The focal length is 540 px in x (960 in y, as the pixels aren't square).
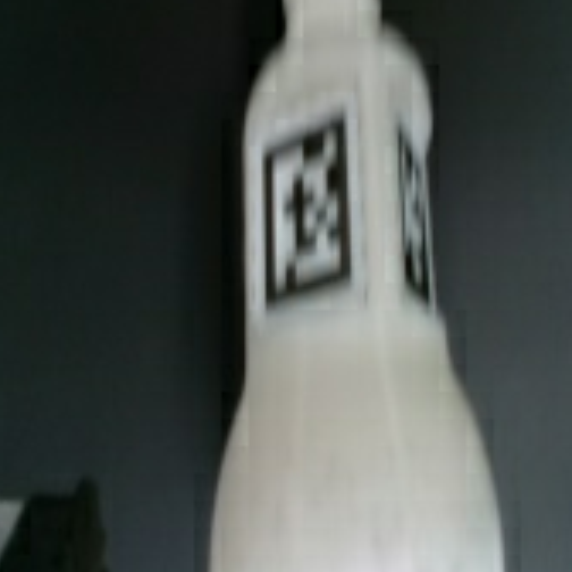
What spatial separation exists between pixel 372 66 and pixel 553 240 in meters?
0.076

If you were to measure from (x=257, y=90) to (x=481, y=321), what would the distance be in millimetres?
76

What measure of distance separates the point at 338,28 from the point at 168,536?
85 millimetres

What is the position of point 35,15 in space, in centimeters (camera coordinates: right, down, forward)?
(-6.9, -4.2, 15.1)

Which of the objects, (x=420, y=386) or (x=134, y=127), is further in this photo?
(x=134, y=127)

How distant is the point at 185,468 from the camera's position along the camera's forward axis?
0.474ft

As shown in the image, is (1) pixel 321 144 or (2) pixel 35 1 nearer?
(1) pixel 321 144

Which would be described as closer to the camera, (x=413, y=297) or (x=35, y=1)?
(x=413, y=297)

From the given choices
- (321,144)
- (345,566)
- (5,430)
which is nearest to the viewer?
(345,566)

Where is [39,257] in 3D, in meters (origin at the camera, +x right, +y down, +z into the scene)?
(-0.066, -0.004, 0.147)

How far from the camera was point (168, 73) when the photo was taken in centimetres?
15.1

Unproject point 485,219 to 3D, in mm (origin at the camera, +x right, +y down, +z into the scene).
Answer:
(57, -11, 153)

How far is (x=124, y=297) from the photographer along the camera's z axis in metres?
0.147

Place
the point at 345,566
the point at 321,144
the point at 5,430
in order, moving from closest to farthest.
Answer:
the point at 345,566 < the point at 321,144 < the point at 5,430

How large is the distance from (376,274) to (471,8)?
79mm

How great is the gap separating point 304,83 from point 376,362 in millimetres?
37

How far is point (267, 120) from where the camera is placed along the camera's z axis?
4.59 inches

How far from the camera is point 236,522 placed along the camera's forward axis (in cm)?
9.9

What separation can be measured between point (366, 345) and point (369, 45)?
0.036m

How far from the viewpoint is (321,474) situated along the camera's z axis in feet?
0.300

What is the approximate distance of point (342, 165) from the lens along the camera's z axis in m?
0.107

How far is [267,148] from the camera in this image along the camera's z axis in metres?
0.116

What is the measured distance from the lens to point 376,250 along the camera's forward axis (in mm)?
104
